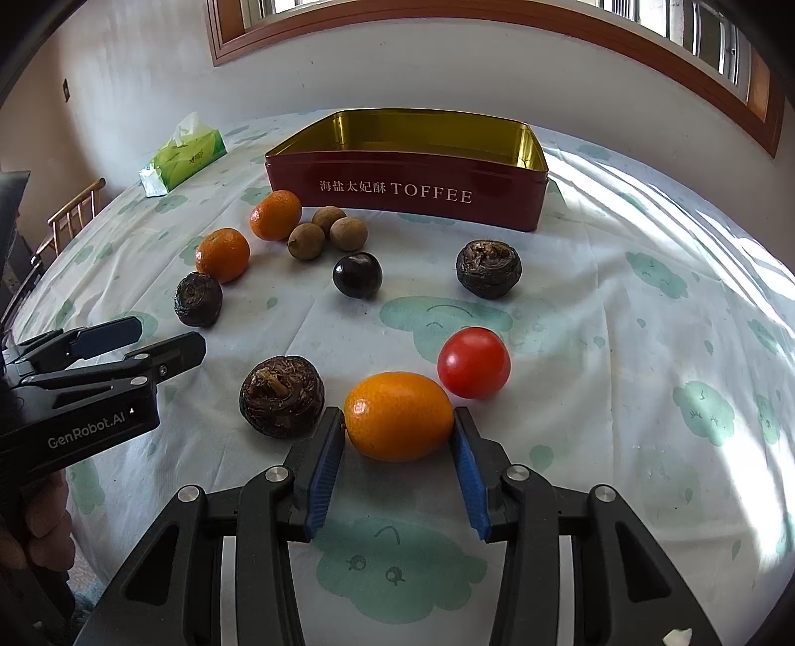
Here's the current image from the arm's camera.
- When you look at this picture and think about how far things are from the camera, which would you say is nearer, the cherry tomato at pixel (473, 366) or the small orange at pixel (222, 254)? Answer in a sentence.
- That would be the cherry tomato.
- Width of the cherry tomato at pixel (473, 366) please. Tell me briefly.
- Just about 31 mm.
